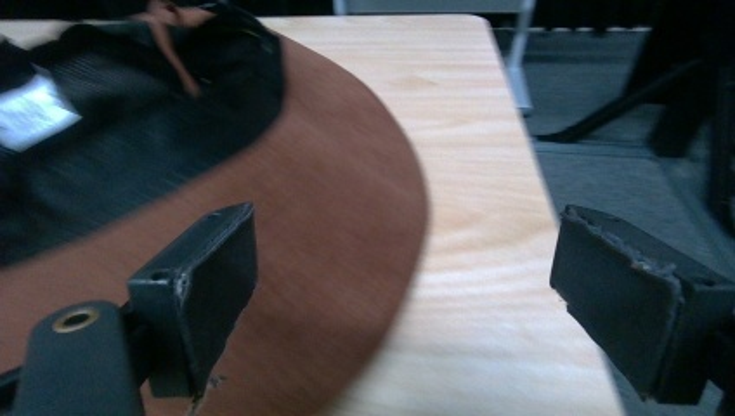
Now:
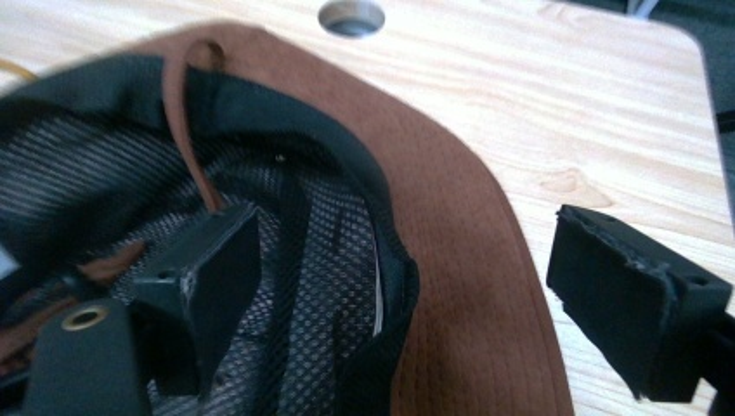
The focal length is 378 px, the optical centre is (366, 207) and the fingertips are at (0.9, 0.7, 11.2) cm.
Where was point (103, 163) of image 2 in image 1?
[119, 81]
